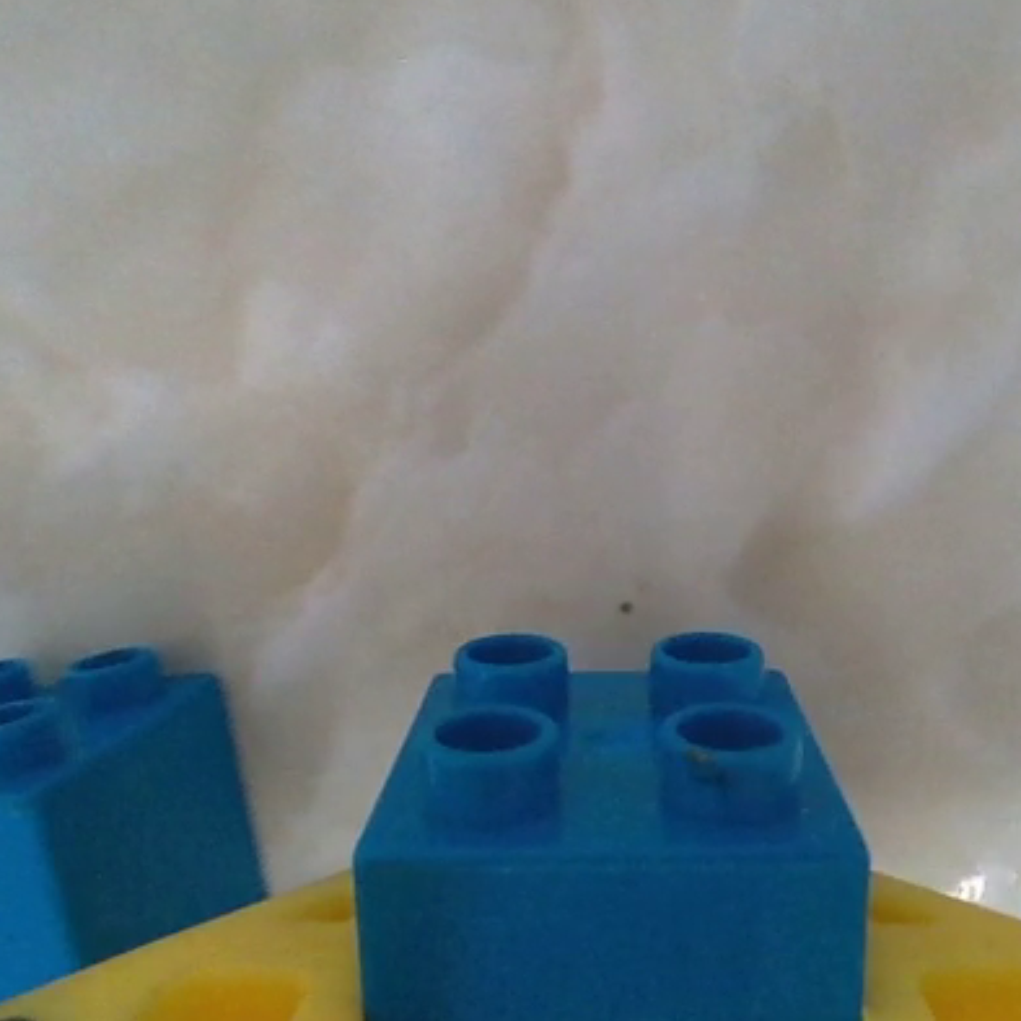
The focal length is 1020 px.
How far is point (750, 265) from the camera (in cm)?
9.8
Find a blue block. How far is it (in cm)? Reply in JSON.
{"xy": [612, 866], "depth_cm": 6.4}
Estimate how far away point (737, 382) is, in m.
0.10
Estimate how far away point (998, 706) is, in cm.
10.2
